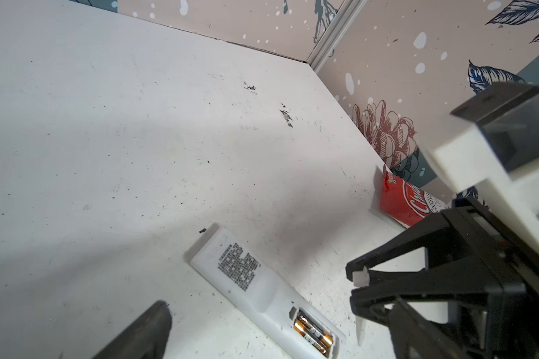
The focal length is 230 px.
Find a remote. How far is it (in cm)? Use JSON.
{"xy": [254, 290], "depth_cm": 21.9}
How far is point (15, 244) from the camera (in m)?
0.163
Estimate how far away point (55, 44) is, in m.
0.271
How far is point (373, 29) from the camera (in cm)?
64.1
